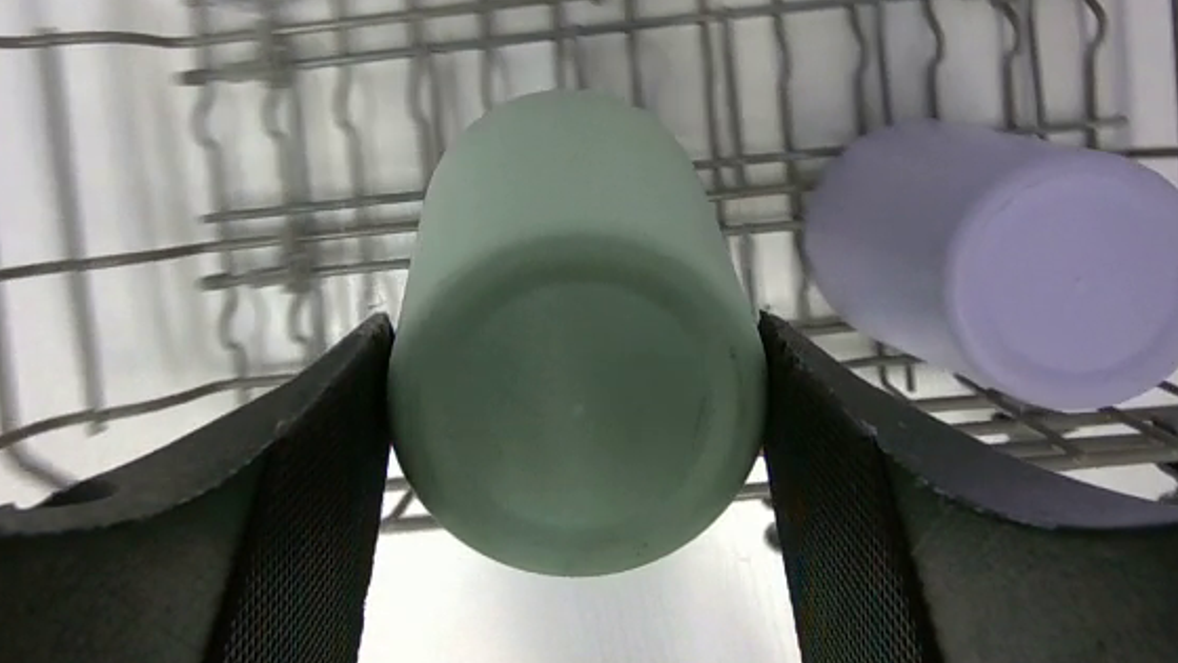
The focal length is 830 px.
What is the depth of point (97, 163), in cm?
34.3
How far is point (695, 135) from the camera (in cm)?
32.7
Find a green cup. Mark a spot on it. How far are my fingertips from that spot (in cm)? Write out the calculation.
Where the fingertips would meet: at (576, 336), depth ≈ 14.9 cm
Green cup: at (579, 356), depth ≈ 11.8 cm
Ahead = object depth − fingertip depth = 11.8 − 14.9 = -3.1 cm
Right of the fingertips ≈ 0.1 cm
Down from the fingertips ≈ -0.1 cm
Distance = √(ahead² + right² + down²) = √((-3.1)² + 0.1² + (-0.1)²) = 3.1 cm
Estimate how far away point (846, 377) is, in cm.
11.2
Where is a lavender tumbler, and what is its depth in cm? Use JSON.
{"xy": [1042, 270], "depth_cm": 18.8}
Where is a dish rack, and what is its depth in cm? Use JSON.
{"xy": [322, 102], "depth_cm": 33.3}
